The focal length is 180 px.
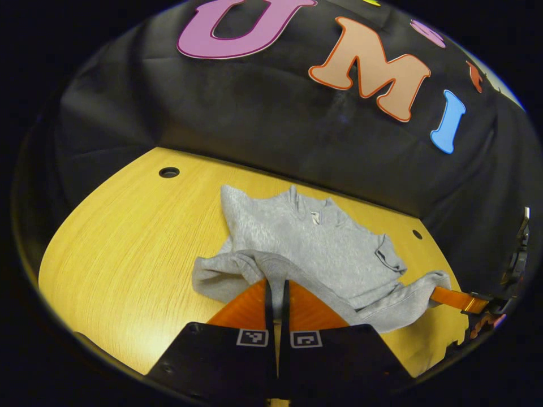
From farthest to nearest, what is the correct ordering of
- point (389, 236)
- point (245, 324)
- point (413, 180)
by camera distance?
1. point (413, 180)
2. point (389, 236)
3. point (245, 324)

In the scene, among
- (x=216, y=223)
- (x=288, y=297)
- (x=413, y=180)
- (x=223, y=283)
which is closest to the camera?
(x=288, y=297)

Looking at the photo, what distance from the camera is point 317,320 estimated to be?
7.8cm

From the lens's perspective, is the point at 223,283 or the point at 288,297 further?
the point at 223,283

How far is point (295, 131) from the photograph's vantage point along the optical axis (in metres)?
0.415

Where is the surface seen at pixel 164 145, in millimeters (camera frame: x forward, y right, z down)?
(464, -333, -204)

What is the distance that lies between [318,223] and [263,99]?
0.346m

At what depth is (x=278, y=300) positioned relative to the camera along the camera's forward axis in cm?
11.1

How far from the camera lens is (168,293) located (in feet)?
0.583

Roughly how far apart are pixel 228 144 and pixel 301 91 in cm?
24.2

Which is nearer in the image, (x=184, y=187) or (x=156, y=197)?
(x=156, y=197)

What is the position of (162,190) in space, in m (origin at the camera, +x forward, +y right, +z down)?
(0.332, -0.231, -0.031)

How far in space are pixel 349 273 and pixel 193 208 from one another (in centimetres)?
30.8

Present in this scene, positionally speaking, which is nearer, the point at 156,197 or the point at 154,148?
the point at 156,197

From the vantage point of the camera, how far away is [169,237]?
0.251m

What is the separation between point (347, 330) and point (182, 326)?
192 millimetres

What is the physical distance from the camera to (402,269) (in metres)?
0.280

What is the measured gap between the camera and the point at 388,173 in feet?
1.526

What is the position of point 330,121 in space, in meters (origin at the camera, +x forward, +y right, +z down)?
(0.388, 0.143, -0.232)

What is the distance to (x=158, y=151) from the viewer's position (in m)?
0.462

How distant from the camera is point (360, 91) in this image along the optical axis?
1.054ft

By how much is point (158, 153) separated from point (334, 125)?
504 mm
